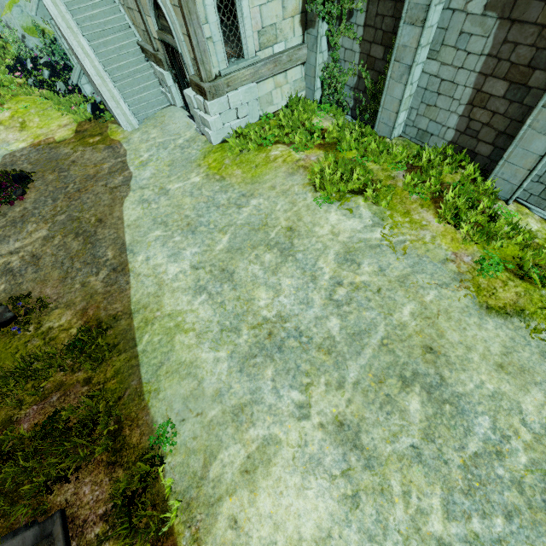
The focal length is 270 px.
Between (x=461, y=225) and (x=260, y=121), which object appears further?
(x=260, y=121)

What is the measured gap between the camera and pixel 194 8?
724 cm

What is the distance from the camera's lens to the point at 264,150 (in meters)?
9.13

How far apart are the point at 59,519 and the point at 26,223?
841 cm

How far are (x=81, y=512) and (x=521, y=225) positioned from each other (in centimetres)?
1031

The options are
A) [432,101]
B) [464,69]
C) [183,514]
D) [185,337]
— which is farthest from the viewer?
[432,101]

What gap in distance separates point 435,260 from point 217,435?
5581 millimetres

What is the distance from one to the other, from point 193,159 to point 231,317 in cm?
648

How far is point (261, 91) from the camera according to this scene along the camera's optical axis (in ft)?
31.7

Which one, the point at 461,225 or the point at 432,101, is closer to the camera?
the point at 461,225

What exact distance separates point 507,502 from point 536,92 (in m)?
7.59

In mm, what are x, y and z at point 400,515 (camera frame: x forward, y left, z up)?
(3734, -1745, -3320)

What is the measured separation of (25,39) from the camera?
16875mm

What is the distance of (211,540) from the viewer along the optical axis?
13.1ft

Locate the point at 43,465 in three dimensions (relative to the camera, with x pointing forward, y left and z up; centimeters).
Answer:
(463, 389, -326)

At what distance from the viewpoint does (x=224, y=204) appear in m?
8.23

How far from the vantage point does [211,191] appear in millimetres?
8633

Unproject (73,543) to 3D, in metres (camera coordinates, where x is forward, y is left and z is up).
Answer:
(4.24, 3.09, -4.21)

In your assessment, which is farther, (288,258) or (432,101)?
(432,101)

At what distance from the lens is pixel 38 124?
41.6 feet

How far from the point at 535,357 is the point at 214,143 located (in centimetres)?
1013

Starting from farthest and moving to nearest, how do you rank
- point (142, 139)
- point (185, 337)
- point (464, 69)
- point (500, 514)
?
point (142, 139) → point (464, 69) → point (185, 337) → point (500, 514)

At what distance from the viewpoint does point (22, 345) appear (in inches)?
248
